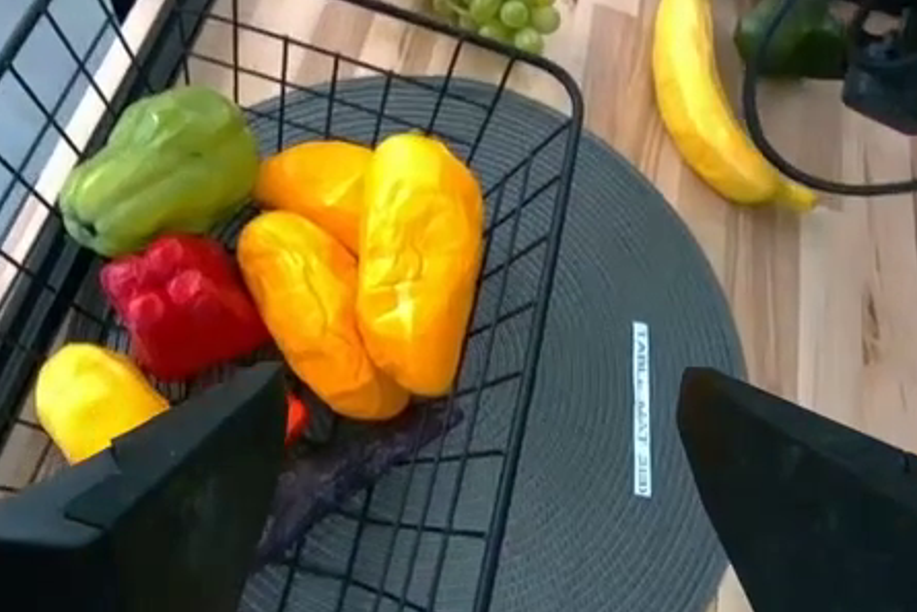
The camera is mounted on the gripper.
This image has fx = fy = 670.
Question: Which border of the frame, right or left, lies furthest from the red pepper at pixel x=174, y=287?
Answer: right

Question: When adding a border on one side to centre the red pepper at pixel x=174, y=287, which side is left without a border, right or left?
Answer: right

